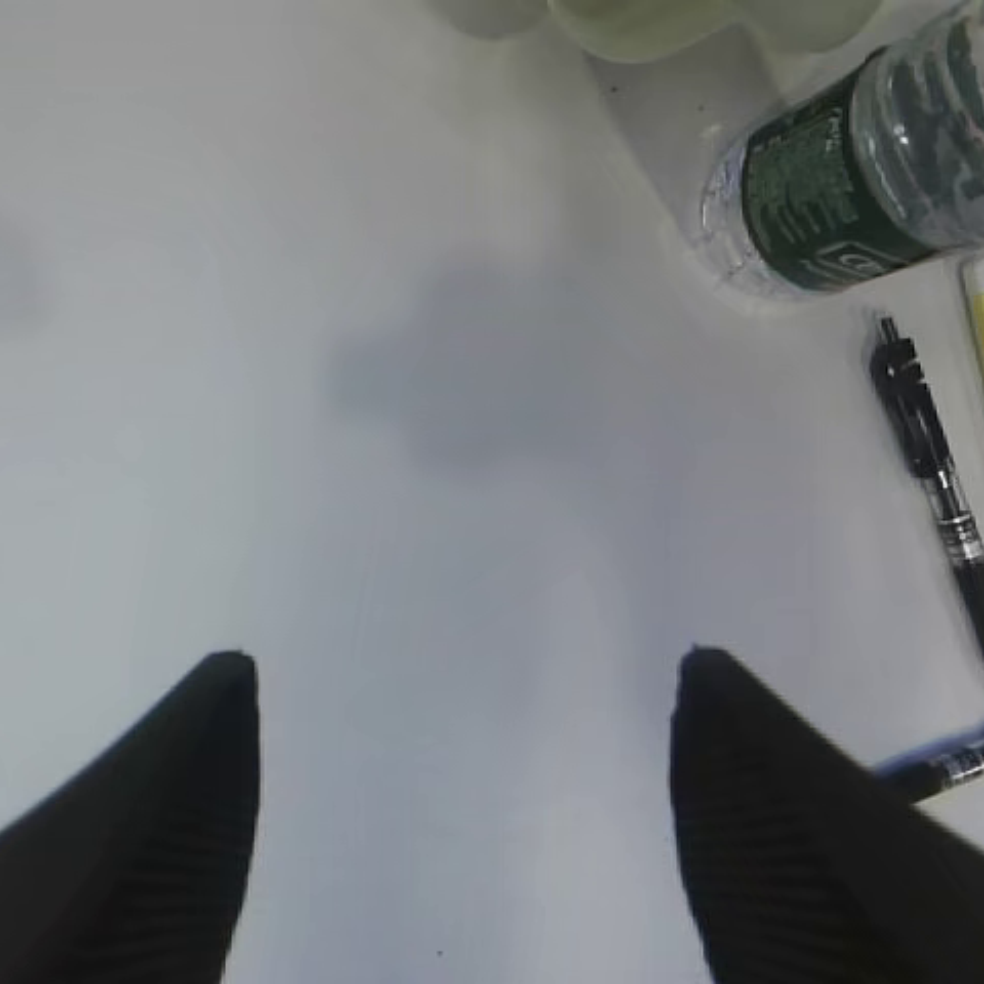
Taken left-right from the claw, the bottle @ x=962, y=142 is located 5 inches to the right.
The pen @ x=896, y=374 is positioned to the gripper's right.
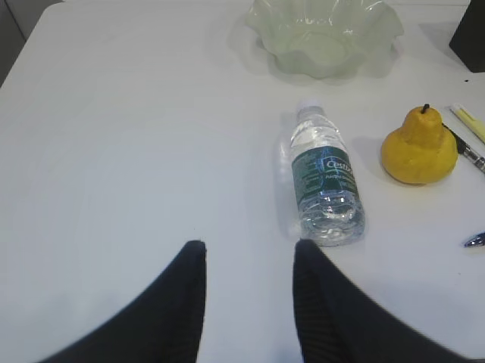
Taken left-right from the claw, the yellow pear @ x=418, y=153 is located 7 inches to the right.
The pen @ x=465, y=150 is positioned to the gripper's right.
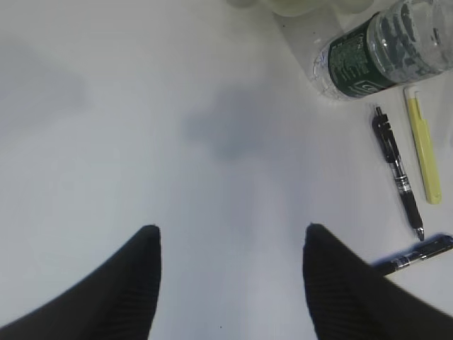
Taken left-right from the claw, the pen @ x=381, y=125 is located 6 inches to the right.
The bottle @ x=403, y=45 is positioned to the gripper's right.
